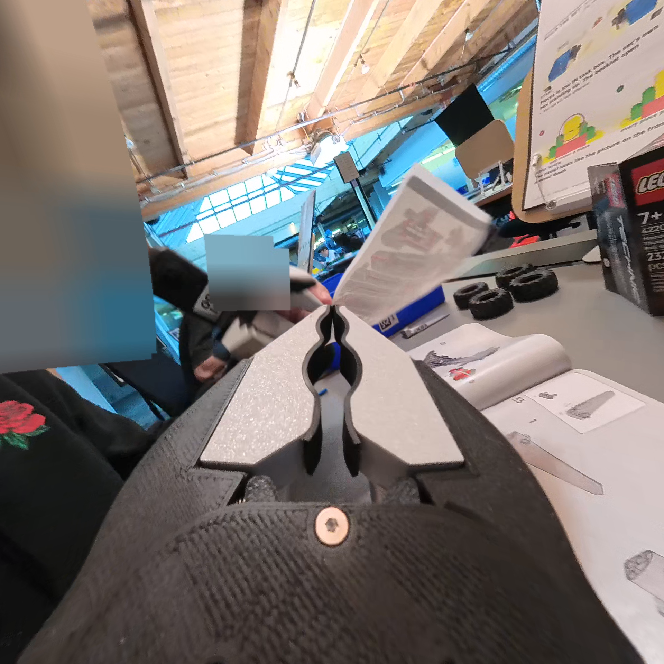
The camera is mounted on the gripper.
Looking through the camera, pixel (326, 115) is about 4581 millimetres away.
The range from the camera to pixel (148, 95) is 3175 millimetres.
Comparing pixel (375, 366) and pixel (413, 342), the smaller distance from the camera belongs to pixel (375, 366).
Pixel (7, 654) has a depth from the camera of 153 millimetres.
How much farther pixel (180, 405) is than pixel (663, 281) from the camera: 864 millimetres.
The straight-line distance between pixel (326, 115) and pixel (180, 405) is 5211 millimetres.
